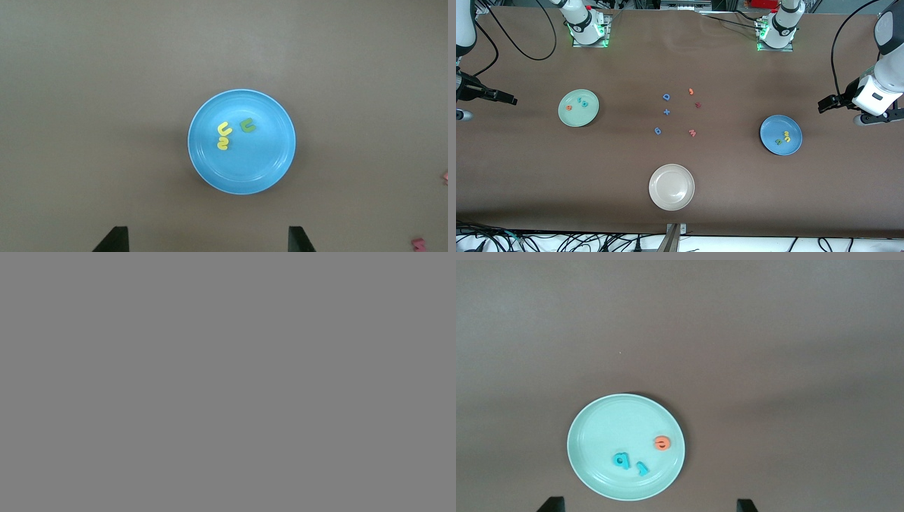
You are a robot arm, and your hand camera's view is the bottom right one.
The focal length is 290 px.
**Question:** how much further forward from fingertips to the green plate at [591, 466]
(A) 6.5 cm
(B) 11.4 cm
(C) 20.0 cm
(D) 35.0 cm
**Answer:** (D)

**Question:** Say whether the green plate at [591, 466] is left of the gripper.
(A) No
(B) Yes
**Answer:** (B)

